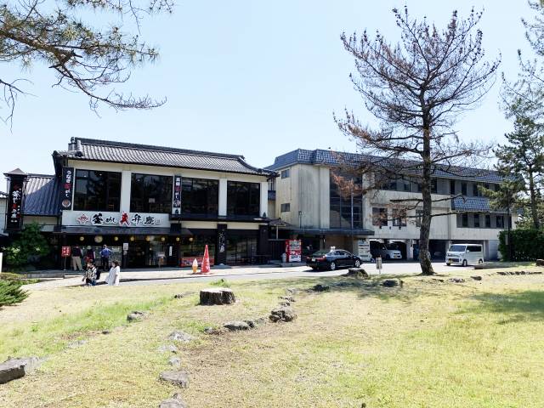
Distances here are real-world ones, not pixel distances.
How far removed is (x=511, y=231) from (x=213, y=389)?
35840 millimetres

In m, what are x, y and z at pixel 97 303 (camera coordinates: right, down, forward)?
(-5.25, 2.98, 11.59)

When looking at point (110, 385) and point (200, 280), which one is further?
point (200, 280)

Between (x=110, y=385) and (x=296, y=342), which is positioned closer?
(x=110, y=385)

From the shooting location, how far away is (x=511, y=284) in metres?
16.5

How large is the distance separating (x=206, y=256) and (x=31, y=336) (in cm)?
1668

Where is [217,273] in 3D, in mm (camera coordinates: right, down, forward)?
(-3441, 4348, 24219)

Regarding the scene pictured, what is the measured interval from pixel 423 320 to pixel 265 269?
59.0ft

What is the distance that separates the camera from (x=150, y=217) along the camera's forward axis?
91.1 ft

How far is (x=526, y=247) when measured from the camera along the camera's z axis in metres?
32.6

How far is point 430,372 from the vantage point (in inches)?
209

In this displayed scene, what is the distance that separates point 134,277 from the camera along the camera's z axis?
21094 mm

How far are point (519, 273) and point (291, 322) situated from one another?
62.1ft

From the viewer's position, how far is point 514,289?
1475 cm

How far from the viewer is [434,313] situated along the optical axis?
9828mm

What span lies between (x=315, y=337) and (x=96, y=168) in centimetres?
2375

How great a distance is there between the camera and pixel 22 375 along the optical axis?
4.99 m

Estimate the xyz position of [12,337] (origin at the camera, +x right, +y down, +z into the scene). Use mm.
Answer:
(-5168, 2647, 7680)

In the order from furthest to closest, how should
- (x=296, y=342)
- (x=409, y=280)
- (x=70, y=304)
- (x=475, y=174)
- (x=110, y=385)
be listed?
(x=475, y=174) → (x=409, y=280) → (x=70, y=304) → (x=296, y=342) → (x=110, y=385)

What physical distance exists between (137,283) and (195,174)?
42.6 ft

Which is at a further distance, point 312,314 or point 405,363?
point 312,314

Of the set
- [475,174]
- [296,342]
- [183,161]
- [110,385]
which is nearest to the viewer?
[110,385]

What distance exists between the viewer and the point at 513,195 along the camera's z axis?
112ft
